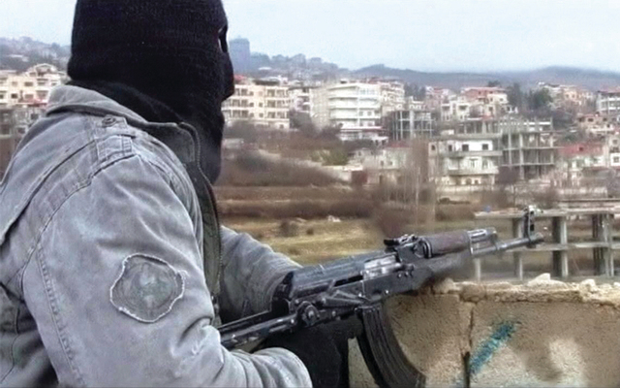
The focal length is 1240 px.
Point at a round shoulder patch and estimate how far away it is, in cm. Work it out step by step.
Pixel: (146, 288)
Edges: (109, 296), (184, 280)
Apparent size = sqrt((184 - 109)**2 + (296 - 280)**2) = 77 px
Real size ~ 9.0 cm
Depth = focal length * real size / apparent size = 1240 * 9.0 / 77 = 144.9 cm
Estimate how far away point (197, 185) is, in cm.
153.5
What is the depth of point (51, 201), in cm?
147.8
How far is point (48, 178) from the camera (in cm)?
148.4
